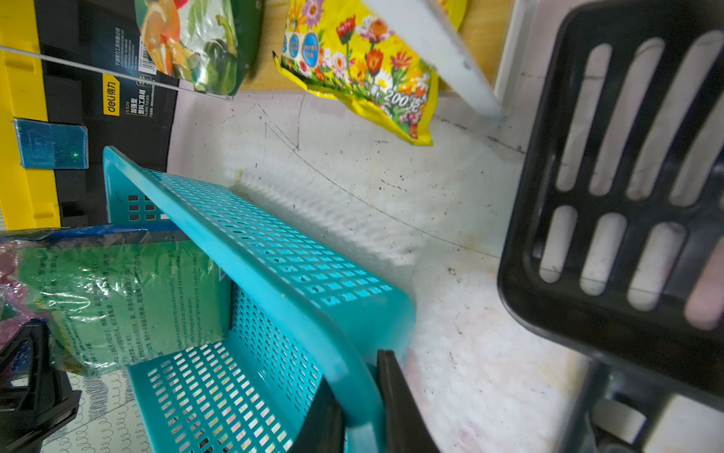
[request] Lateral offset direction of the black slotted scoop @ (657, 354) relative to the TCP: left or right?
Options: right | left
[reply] right
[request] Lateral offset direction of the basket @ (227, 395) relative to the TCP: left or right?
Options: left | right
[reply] left
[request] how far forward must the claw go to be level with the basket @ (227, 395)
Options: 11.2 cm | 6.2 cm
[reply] 11.2 cm
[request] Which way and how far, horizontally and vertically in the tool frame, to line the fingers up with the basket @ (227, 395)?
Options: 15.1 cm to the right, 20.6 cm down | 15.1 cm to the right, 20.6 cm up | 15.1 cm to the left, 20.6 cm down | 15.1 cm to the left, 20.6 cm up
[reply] 15.1 cm to the left, 20.6 cm down
